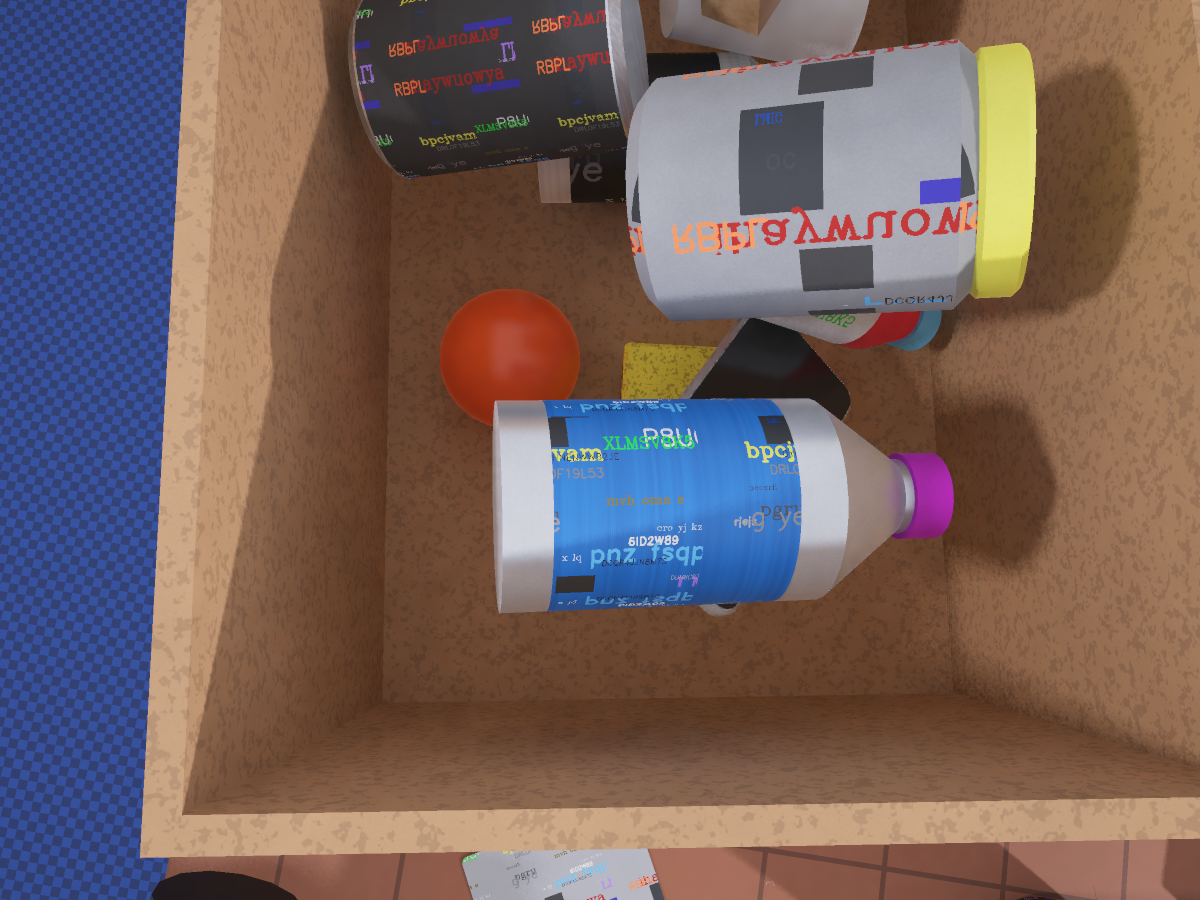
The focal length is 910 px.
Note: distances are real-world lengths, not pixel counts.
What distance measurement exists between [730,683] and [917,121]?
28.0 centimetres

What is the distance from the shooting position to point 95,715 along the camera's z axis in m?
1.311

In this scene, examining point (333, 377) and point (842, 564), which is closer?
point (842, 564)

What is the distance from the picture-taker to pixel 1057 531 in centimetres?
34.3

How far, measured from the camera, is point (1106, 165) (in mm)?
307

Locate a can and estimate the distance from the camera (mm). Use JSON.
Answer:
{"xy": [495, 80], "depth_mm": 346}

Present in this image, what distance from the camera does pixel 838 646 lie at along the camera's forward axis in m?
0.448

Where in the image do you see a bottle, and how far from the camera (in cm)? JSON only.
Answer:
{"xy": [693, 502], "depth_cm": 27.1}

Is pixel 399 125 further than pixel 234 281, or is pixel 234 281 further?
pixel 399 125

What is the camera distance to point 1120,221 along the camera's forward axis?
299 mm

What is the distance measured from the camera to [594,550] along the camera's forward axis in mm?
268

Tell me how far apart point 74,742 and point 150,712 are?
1.299 metres

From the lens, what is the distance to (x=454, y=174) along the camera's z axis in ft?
1.585

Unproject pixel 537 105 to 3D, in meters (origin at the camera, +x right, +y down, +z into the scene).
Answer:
(-0.024, -0.133, 0.350)

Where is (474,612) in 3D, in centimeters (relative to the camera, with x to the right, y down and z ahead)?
(-6.2, 8.1, 45.0)

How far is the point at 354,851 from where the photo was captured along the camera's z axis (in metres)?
0.228

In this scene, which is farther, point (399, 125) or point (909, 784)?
point (399, 125)

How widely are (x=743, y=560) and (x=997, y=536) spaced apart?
17.4 centimetres

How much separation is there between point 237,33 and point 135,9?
148.4 centimetres
